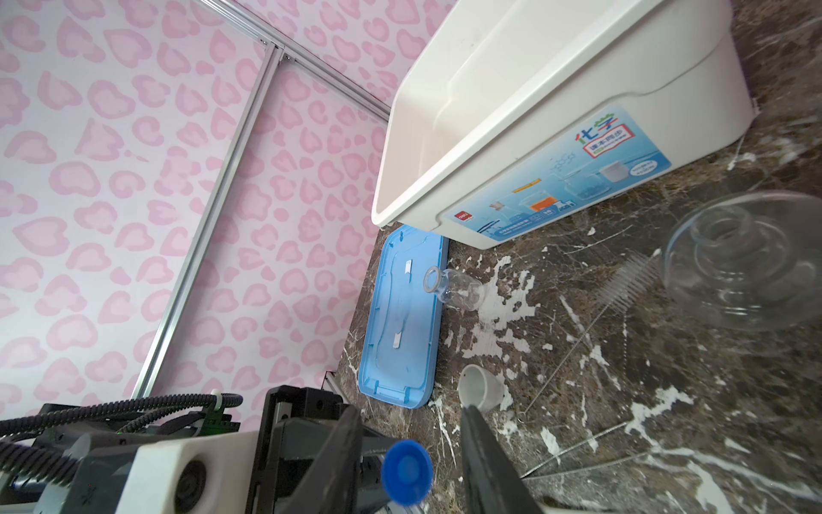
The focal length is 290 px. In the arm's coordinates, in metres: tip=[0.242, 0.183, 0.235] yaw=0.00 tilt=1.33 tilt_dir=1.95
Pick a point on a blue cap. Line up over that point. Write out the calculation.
Blue cap: pixel (406, 464)
Going straight down, the gripper lands at: (682, 455)
Offset right in the image ≈ 0.000 m
Offset up in the image ≈ -0.011 m
Image right, in the arm's axes = (cos(yaw), sin(yaw)) = (cos(0.00), sin(0.00)) = (1.000, 0.000)
Image up, in the arm's axes = (-sin(yaw), cos(yaw)) = (0.000, 1.000)
Move = offset right × image right + offset up × image up = 0.000 × (1.000, 0.000) + (-0.011) × (0.000, 1.000) = (0.000, -0.011) m
Goal = tip + move = (0.242, 0.183) + (0.000, -0.011) = (0.242, 0.172) m
Distance to move = √(0.000² + (-0.011)²) = 0.011 m
Already lined up (within 0.02 m)? 0.011 < 0.02, so yes
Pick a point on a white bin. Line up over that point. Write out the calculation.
White bin: pixel (558, 100)
Going straight down, the gripper lands at: (682, 455)
Offset right in the image ≈ 0.069 m (as if seen from straight overhead; perspective puts the point's pixel left of the landing spot)
Offset up in the image ≈ 0.173 m
Image right, in the arm's axes = (cos(yaw), sin(yaw)) = (cos(0.00), sin(0.00)) = (1.000, 0.000)
Image up, in the arm's axes = (-sin(yaw), cos(yaw)) = (0.000, 1.000)
Move = offset right × image right + offset up × image up = 0.069 × (1.000, 0.000) + 0.173 × (0.000, 1.000) = (0.069, 0.173) m
Goal = tip + move = (0.242, 0.183) + (0.069, 0.173) = (0.311, 0.356) m
Distance to move = √(0.069² + 0.173²) = 0.186 m
Already lined up (within 0.02 m)? 0.186 ≥ 0.02, so no
